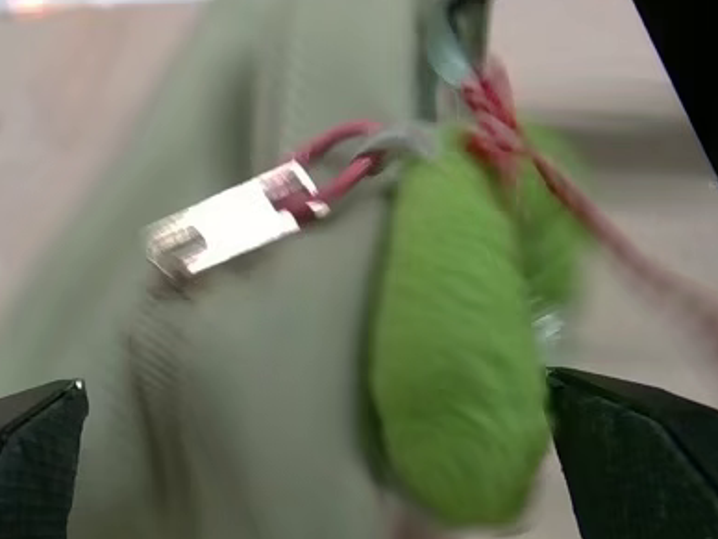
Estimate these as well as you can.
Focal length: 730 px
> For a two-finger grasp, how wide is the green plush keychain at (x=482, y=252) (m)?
Looks like 0.021 meters.
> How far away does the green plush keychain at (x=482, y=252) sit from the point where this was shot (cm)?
The depth is 9.9 centimeters.
